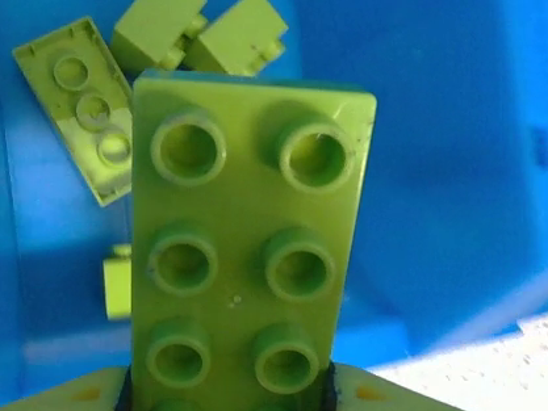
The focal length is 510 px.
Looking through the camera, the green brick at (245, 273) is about 0.076 m away.
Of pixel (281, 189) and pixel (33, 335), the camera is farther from pixel (33, 335).
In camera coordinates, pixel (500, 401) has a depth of 0.271 m.
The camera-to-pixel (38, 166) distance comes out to 0.187 m.
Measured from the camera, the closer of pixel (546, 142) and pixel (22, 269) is pixel (546, 142).
